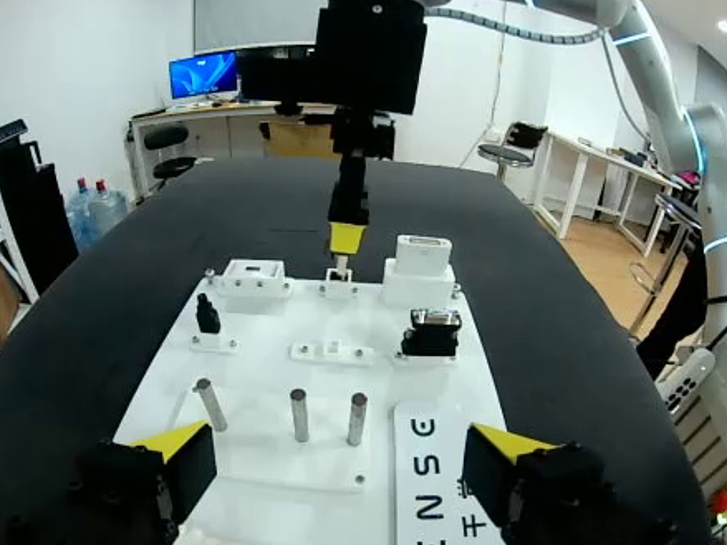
Question: Under 100 mm from the camera, the point at (578,371)? Return a boolean.
Answer: False

Question: Would you say the point at (217,108) is behind the board at (290,482), depth-wise, from the camera's view? Return a boolean.
Answer: True

Question: Given the point at (231,307) and the point at (216,313), return the one farther from the camera.
Answer: The point at (231,307).

Question: Distance of the point at (360,318) from the lens?
Answer: About 284 mm.

Question: Is the point at (105,305) at a shallower depth than the point at (348,393)? Return a boolean.
Answer: False

